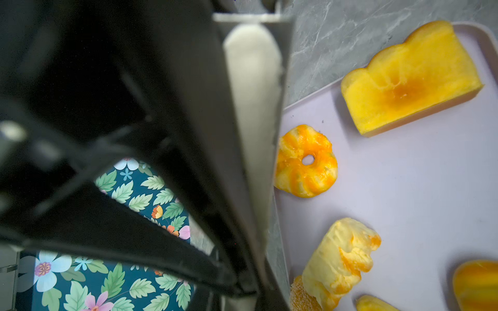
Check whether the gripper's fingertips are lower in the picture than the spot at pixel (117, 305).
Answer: No.
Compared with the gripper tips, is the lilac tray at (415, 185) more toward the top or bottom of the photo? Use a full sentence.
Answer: The lilac tray at (415, 185) is nearer the top of the photo than the gripper tips.
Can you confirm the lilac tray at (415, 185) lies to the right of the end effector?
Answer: Yes
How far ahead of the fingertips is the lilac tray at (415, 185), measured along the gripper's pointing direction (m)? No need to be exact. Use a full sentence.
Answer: Only counting the approach direction, the lilac tray at (415, 185) is forward of the fingertip plane by 0.10 m.
